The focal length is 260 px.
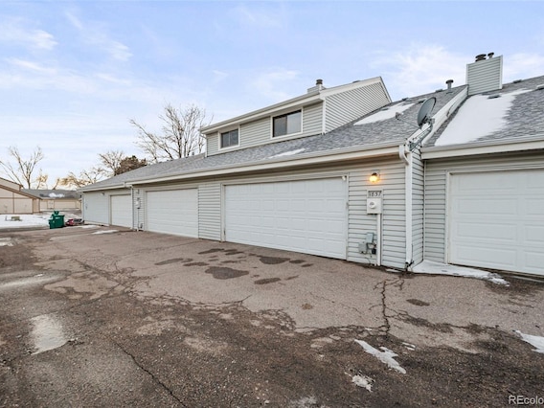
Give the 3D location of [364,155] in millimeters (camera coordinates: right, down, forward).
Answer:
(2040, -1074, 5919)

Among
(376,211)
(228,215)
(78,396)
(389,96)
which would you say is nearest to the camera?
(78,396)

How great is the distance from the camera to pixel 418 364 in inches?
97.2

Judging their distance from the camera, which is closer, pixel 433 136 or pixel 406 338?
pixel 406 338

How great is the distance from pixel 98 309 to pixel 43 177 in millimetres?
63125

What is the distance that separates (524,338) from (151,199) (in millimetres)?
13325

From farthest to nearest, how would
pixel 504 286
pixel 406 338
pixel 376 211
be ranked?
pixel 376 211 → pixel 504 286 → pixel 406 338

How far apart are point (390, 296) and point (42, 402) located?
429 centimetres

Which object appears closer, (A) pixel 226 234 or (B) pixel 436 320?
(B) pixel 436 320

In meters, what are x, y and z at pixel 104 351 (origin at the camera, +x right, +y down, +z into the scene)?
(-1.71, 1.50, 2.65)

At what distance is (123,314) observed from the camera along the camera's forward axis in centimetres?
356

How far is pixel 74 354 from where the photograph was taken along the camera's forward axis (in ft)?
8.47

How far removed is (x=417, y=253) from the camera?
604cm

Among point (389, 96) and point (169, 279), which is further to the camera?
point (389, 96)

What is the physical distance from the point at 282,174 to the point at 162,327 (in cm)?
552

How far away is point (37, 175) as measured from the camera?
4878cm

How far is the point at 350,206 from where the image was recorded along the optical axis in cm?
653

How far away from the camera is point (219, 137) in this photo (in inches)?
510

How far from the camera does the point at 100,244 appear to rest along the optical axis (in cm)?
935

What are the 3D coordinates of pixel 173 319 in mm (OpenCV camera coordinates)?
(-1286, 1506, 3419)

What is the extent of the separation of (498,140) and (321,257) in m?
4.40

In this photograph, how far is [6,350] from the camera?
265 centimetres

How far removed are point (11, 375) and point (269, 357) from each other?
2.27m
